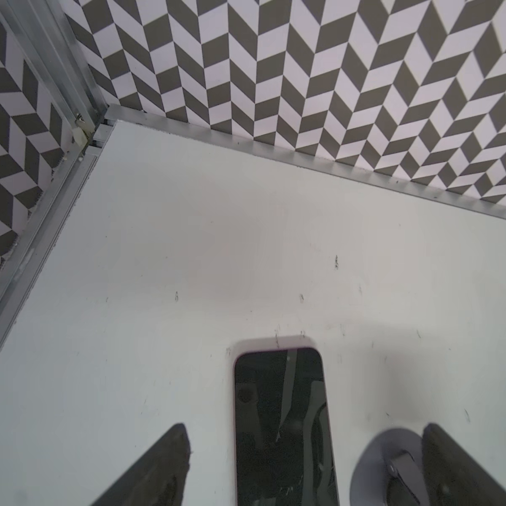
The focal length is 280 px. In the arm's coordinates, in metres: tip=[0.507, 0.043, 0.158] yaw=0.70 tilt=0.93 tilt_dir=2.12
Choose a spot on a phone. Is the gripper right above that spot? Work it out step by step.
Phone: at (281, 416)
Spot straight below the gripper: (256, 421)
Error right in the image ~ 0.020 m
Error up in the image ~ 0.003 m
Image right, in the arm's axes = (cos(yaw), sin(yaw)) = (cos(0.70), sin(0.70)) = (0.765, 0.644)
Image up, in the arm's axes = (-sin(yaw), cos(yaw)) = (-0.644, 0.765)
Move = error right * image right + error up * image up = 0.020 * (0.765, 0.644) + 0.003 * (-0.644, 0.765) = (0.013, 0.015) m
Goal = tip + move = (0.507, 0.043) + (0.013, 0.015) = (0.520, 0.058) m
Distance to move = sqrt(0.013**2 + 0.015**2) = 0.01985 m
Lined up (within 0.02 m)? 0.01985 < 0.02, so yes
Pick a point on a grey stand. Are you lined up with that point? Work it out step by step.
Grey stand: at (370, 455)
Spot straight below the gripper: (256, 421)
Error right in the image ~ 0.093 m
Error up in the image ~ -0.025 m
Image right, in the arm's axes = (cos(yaw), sin(yaw)) = (cos(0.70), sin(0.70)) = (0.765, 0.644)
Image up, in the arm's axes = (-sin(yaw), cos(yaw)) = (-0.644, 0.765)
Move = error right * image right + error up * image up = 0.093 * (0.765, 0.644) + (-0.025) * (-0.644, 0.765) = (0.087, 0.041) m
Goal = tip + move = (0.507, 0.043) + (0.087, 0.041) = (0.594, 0.084) m
Distance to move = sqrt(0.087**2 + 0.041**2) = 0.096 m
Lined up (within 0.02 m)? 0.096 >= 0.02, so no
